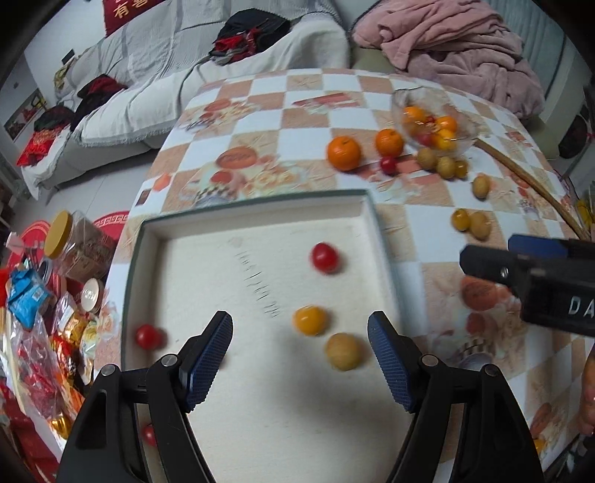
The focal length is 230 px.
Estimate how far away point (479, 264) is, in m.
0.100
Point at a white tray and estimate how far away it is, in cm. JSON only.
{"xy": [277, 416], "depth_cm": 13.6}
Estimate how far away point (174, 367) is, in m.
0.069
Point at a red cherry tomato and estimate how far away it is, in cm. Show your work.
Location: (325, 257)
Edges: (311, 251), (338, 264)
Size in the image = sqrt((338 - 311)^2 + (264 - 251)^2) = 30 px
True size: about 2.3 cm
Distance = focal length * true size / size in the image = 230 * 2.3 / 30 = 17.6 cm
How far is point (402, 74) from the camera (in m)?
0.489
